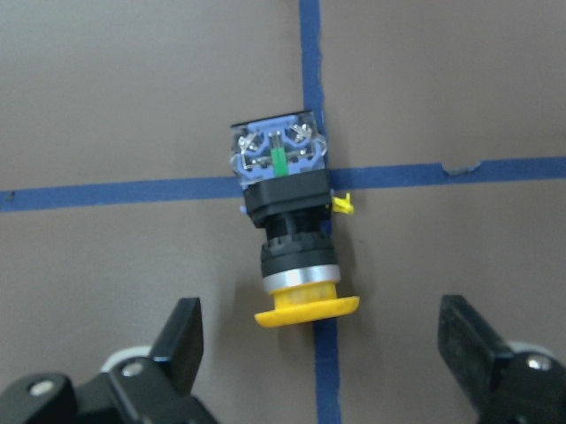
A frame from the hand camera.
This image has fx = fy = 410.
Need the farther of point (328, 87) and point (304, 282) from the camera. Between point (328, 87) and point (304, 282), the one lying at greater depth is point (328, 87).
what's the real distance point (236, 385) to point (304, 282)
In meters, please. A straight line from point (236, 385) to point (304, 282) would be 0.058 meters long.
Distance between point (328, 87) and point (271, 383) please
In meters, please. A string stretched from point (328, 87) to point (271, 383) would measure 0.131 meters.
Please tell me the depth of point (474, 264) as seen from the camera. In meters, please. Point (474, 264) lies at roughly 0.172 meters from the camera.
